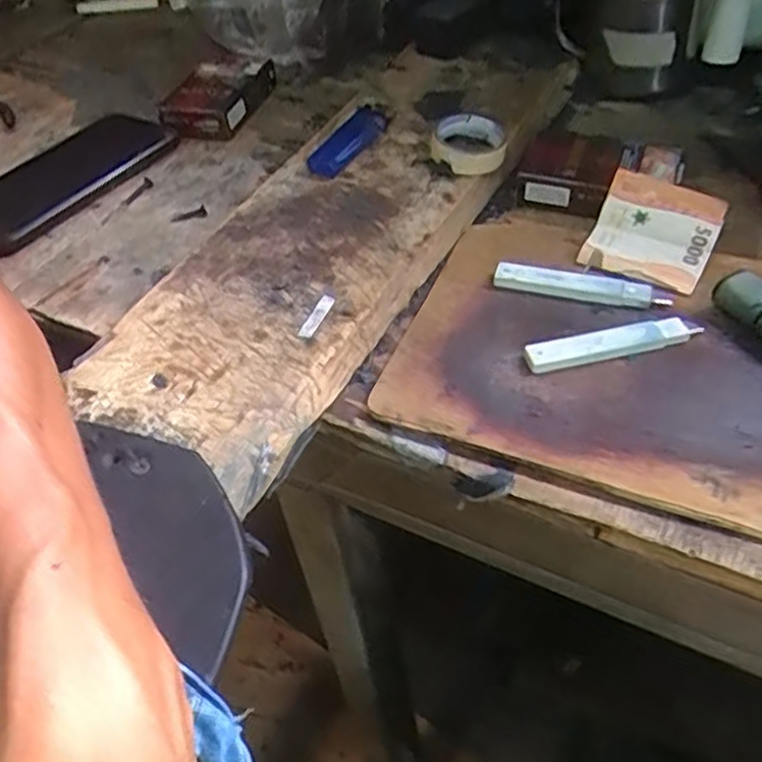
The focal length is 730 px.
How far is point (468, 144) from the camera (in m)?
0.464
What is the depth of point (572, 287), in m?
0.393
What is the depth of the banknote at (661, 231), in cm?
41.7
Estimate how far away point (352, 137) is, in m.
0.492
